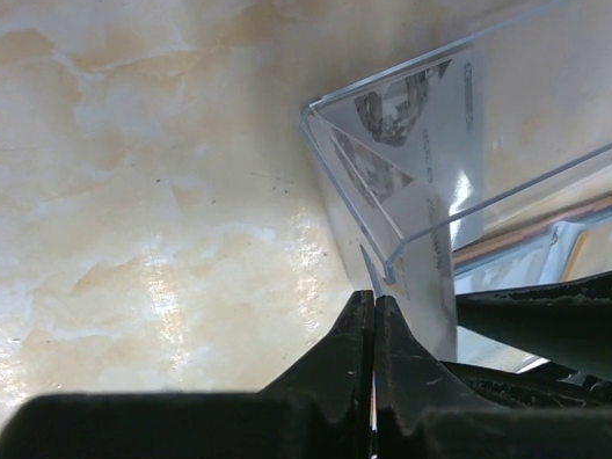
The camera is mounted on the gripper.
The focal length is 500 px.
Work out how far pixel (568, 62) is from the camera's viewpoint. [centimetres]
16.7 cm

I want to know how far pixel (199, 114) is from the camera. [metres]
0.138 m

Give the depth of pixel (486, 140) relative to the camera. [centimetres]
17.8 cm

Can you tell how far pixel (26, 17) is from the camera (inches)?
4.4 in

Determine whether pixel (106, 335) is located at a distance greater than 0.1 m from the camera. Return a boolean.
true

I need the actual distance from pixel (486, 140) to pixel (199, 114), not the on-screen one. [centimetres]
10.2 cm

